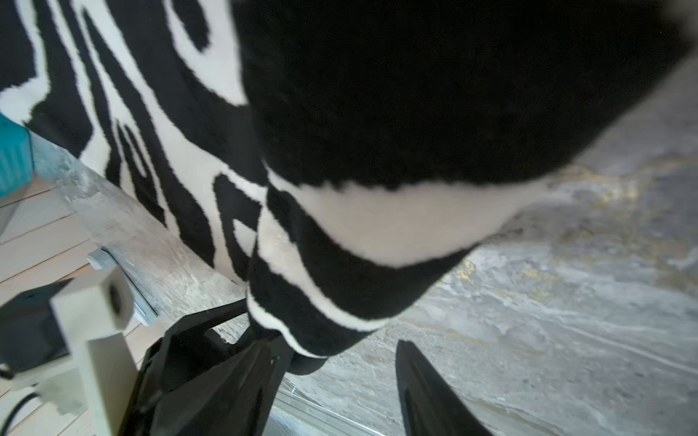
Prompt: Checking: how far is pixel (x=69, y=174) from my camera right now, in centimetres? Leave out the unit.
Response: 39.1

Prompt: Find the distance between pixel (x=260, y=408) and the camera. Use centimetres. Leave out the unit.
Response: 8.3

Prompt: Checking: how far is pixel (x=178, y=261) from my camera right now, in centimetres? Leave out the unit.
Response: 32.3

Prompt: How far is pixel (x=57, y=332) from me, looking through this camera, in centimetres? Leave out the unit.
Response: 11.9

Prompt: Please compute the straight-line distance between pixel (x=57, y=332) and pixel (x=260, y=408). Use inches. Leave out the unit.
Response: 4.6

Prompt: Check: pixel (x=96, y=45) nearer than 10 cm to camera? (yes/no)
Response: no

